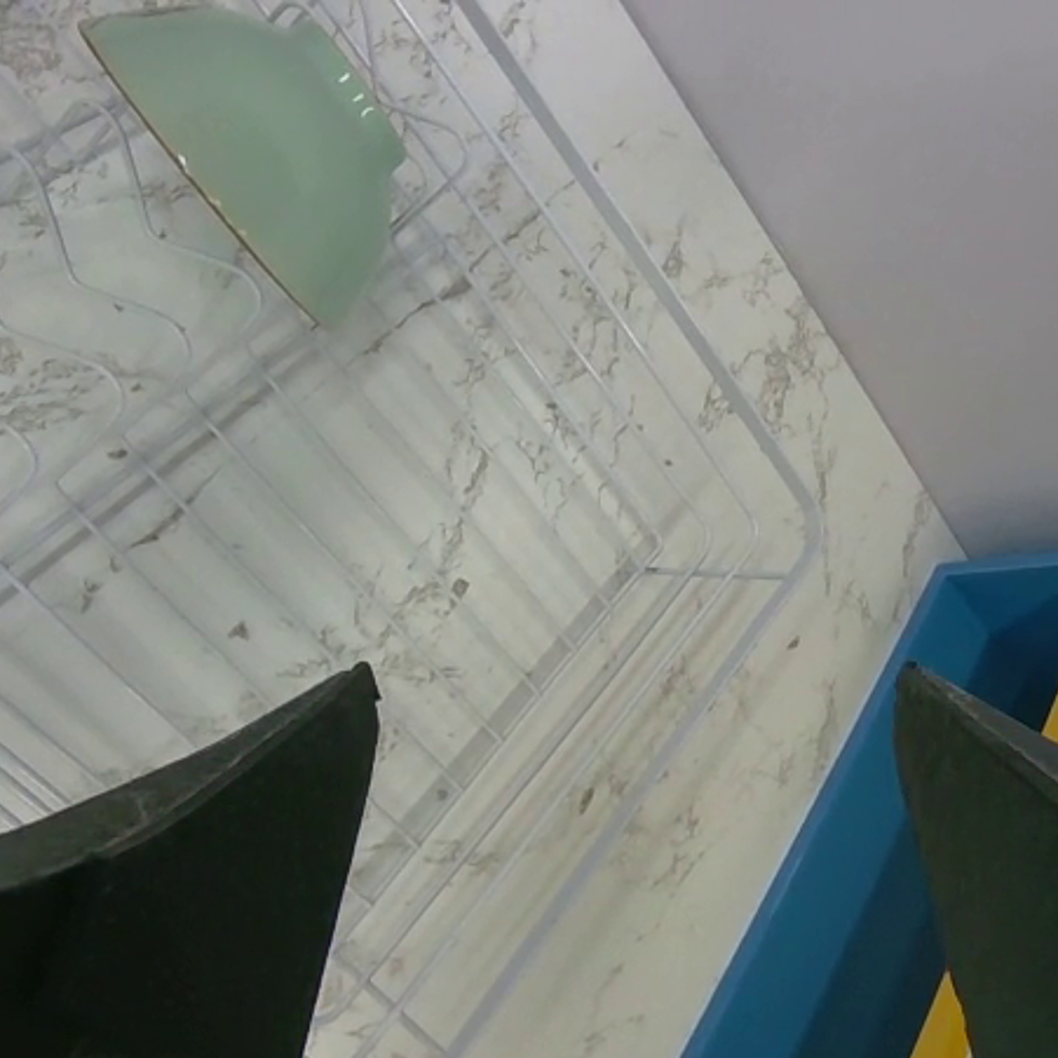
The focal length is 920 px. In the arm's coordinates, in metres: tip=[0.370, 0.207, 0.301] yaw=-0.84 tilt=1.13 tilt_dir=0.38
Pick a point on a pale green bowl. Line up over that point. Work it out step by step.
Pale green bowl: pixel (268, 118)
Where the gripper would land: (225, 698)
Error right in the image ≈ -0.025 m, ignoring height (the point only appears right of the landing spot because of the viewpoint)
Error up in the image ≈ 0.180 m
Image right, in the arm's axes = (cos(yaw), sin(yaw)) = (cos(-0.84), sin(-0.84)) = (0.667, -0.745)
Image up, in the arm's axes = (-sin(yaw), cos(yaw)) = (0.745, 0.667)
Move = error right · image right + error up · image up = -0.025 · (0.667, -0.745) + 0.180 · (0.745, 0.667) = (0.117, 0.139) m
New position = tip + move = (0.370, 0.207) + (0.117, 0.139) = (0.487, 0.346) m
Distance to move = √(0.117² + 0.139²) = 0.182 m
Lined up before moving (within 0.02 m)? 0.182 ≥ 0.02, so no
